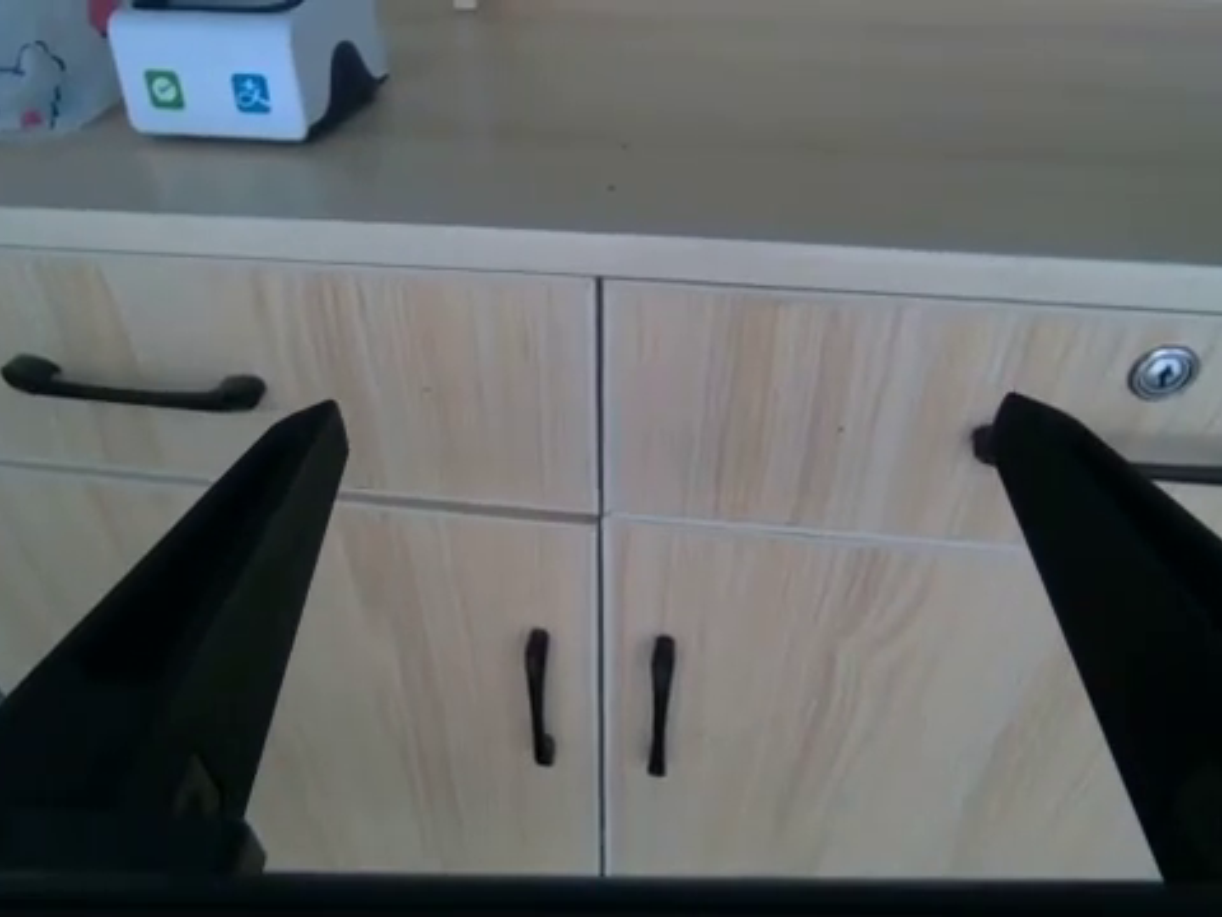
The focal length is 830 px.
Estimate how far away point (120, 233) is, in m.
0.359
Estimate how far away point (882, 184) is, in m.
0.386
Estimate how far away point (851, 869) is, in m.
0.667
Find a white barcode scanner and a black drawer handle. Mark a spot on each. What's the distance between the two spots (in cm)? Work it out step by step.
White barcode scanner: at (240, 67), depth ≈ 38.6 cm
Black drawer handle: at (31, 373), depth ≈ 40.0 cm
Gap in the image plane ≈ 17.7 cm
Depth gap = 40.0 − 38.6 = 1.4 cm
Straight-line distance = √(gap in the image plane² + depth gap²) = √(17.7² + 1.4²) = 17.8 cm
